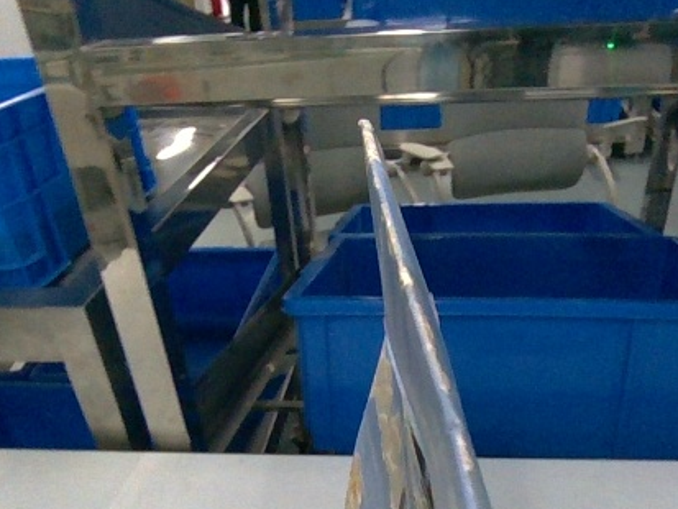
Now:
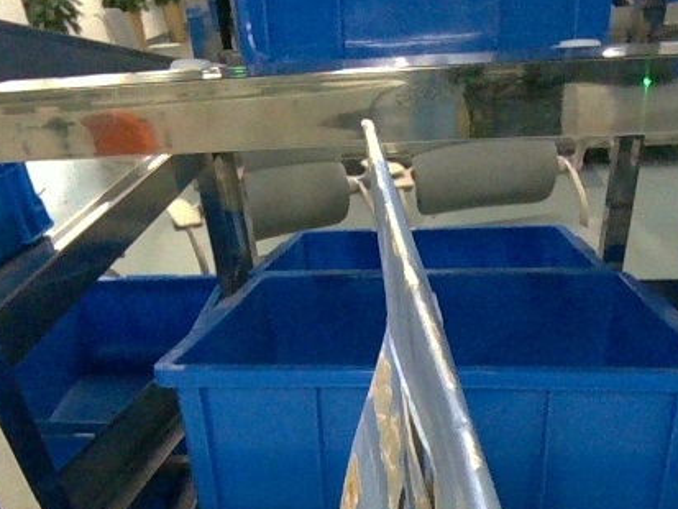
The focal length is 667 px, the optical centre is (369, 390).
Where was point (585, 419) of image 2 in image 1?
[663, 346]
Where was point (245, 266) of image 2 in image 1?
[305, 242]
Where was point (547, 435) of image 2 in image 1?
[629, 361]
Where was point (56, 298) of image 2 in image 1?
[175, 244]
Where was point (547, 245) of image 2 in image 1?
[593, 219]
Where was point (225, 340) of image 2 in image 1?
[325, 286]
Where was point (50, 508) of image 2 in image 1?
[189, 420]
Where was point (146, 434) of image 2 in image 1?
[237, 377]
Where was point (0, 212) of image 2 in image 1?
hidden
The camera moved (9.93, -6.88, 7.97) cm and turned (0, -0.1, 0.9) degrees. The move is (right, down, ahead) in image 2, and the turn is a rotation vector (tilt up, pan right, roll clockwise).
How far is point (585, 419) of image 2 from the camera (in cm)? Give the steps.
Match in image 1: (663, 346)
Lens distortion: small
Without the rotation = (663, 346) rotated by (0, 0.1, -0.9) degrees = (664, 341)
Parallax in x = 664 − 585 = 79 px
Pixels from centre = 664 − 369 = 295 px
Depth = (focal length × move right − pixels from centre × move ahead) / parallax = (667 × 9.93 − 295 × 7.97) / 79 = (6623.31 − 2351.15) / 79 = 4272.16 / 79 = 54.1 cm
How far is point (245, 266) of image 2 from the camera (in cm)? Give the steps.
Match in image 1: (305, 242)
Lens distortion: small
Without the rotation = (305, 242) rotated by (0, 0.1, -0.9) degrees = (304, 243)
Parallax in x = 304 − 245 = 59 px
Pixels from centre = 304 − 369 = -65 px
Depth = (focal length × move right − pixels from centre × move ahead) / parallax = (667 × 9.93 − (-65) × 7.97) / 59 = (6623.31 − (-518.05)) / 59 = 7141.36 / 59 = 121.0 cm
